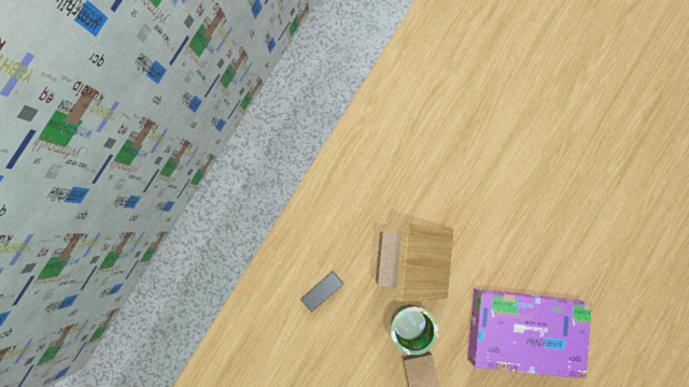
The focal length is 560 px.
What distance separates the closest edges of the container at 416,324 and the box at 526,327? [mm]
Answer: 50
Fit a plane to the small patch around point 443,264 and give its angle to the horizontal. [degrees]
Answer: 52
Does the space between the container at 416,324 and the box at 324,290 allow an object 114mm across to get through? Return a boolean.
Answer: false
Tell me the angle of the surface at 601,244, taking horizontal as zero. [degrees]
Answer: 0
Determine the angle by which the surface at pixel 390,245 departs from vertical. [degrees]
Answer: 90
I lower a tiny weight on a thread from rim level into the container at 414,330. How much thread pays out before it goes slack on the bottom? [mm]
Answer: 50
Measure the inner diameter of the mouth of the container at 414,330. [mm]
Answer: 47
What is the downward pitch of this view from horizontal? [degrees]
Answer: 87
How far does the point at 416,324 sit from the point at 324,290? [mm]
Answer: 123
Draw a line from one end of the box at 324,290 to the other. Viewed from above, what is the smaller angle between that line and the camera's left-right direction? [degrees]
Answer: 41
